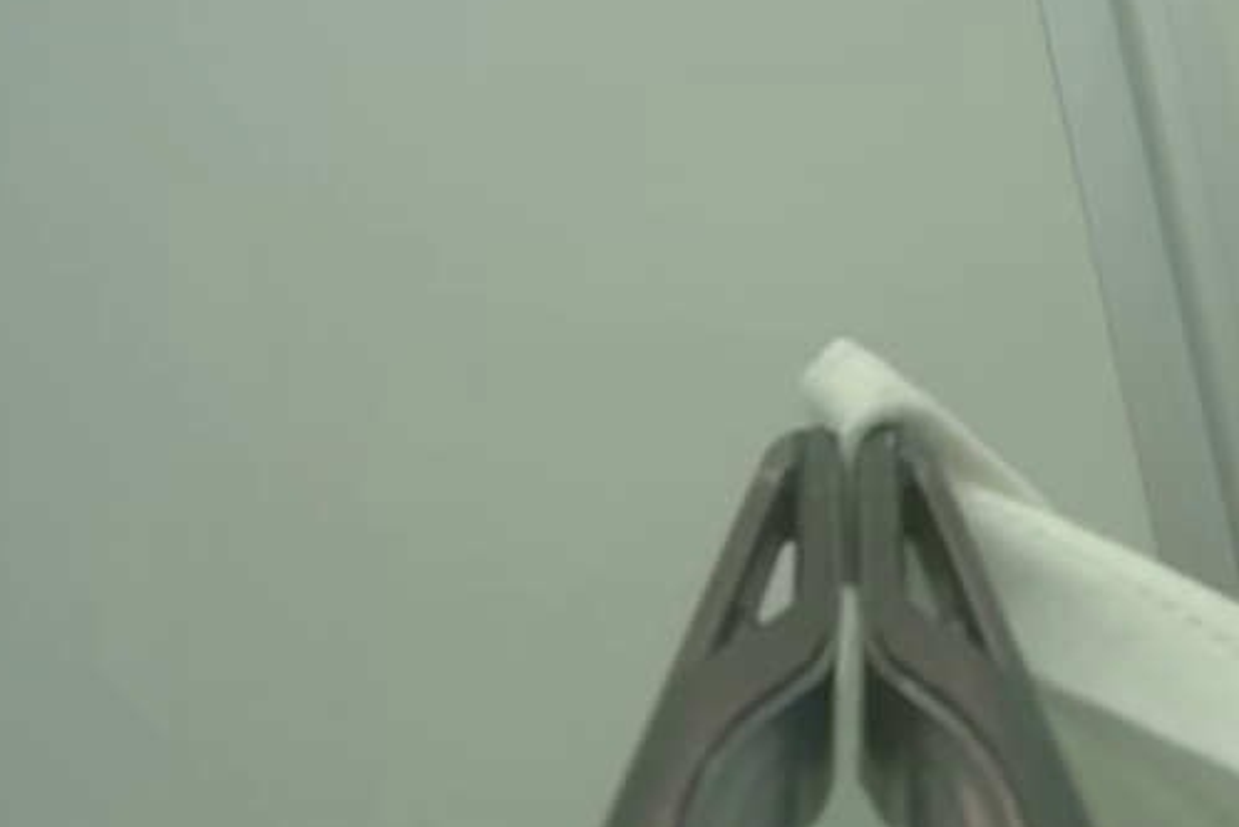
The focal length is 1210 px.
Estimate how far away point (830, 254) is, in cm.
42.3
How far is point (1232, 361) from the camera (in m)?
0.430
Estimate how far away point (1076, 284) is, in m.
0.431
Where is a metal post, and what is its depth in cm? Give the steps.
Position in the image: (1143, 95)
Edges: (1063, 115), (1228, 78)
Size in the image = √((1228 - 1063)² + (115 - 78)²) = 169 px
Actual size ≈ 6.5 cm
Depth = focal length · actual size / size in the image = 1210 · 6.5 / 169 = 46.5 cm
